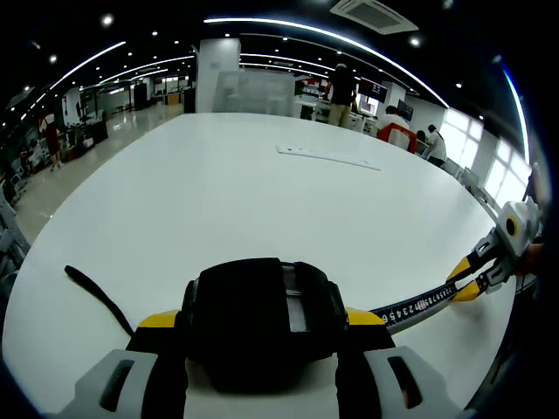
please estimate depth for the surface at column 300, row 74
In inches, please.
Approximately 177.8 in.
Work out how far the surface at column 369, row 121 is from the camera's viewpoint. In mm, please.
Approximately 3269 mm.
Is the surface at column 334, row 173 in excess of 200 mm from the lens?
Yes.
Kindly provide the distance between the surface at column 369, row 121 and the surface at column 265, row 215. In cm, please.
Approximately 436.4 cm.
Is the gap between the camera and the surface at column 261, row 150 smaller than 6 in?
No.
